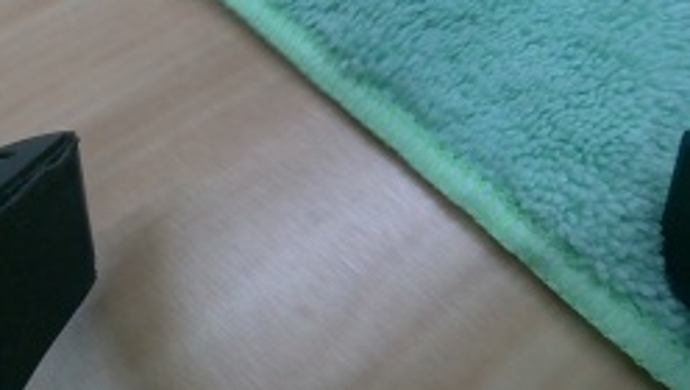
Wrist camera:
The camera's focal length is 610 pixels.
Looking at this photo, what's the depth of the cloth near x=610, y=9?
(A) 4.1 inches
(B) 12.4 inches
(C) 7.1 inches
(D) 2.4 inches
(A)
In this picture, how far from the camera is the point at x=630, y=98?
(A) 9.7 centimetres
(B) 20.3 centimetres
(A)
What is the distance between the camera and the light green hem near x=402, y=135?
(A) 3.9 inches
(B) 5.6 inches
(A)
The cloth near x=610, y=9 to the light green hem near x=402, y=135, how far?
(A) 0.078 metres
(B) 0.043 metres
(B)
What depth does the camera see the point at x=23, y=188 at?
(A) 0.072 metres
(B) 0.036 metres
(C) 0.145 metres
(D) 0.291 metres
(A)
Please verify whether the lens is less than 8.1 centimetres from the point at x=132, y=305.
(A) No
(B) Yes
(A)
